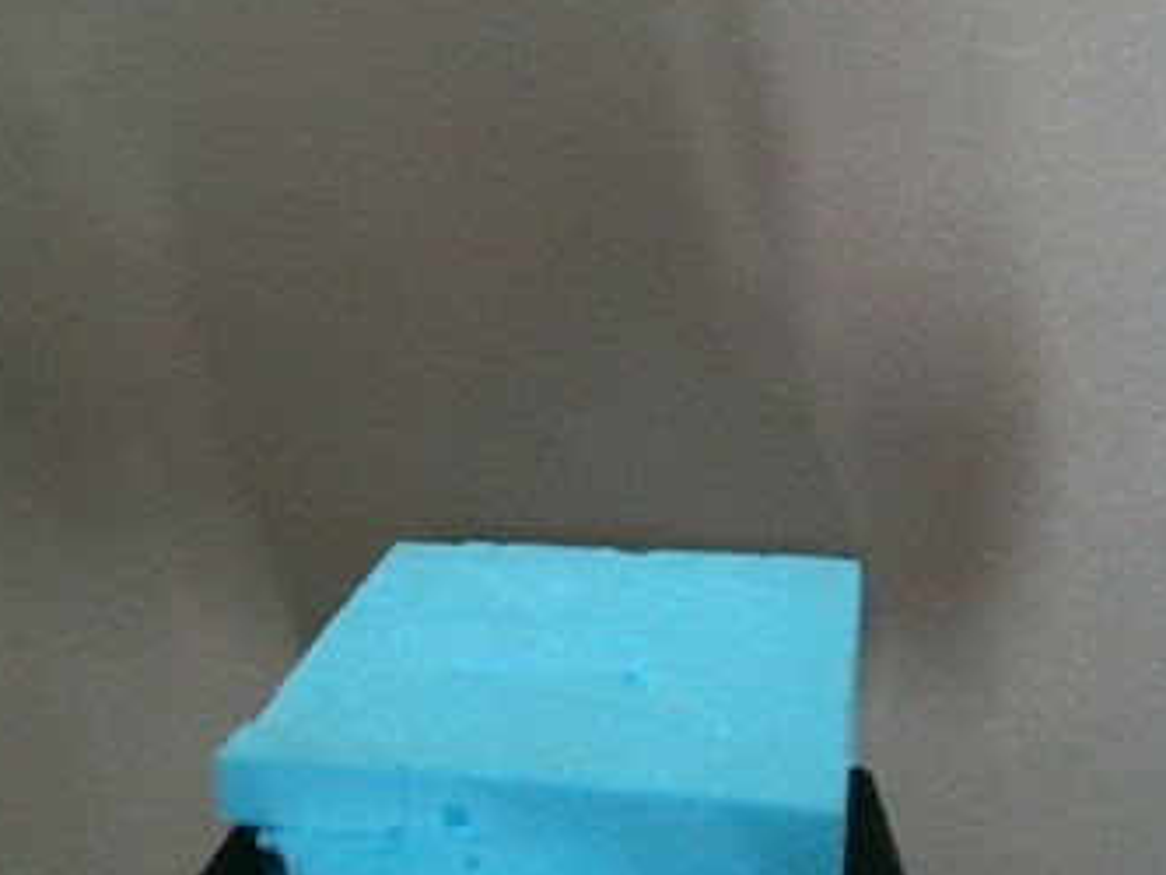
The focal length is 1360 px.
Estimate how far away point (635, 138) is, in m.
0.17
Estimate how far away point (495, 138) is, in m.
0.17
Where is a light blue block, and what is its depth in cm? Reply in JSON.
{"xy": [558, 855], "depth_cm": 12.5}
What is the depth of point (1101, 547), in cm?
16.7
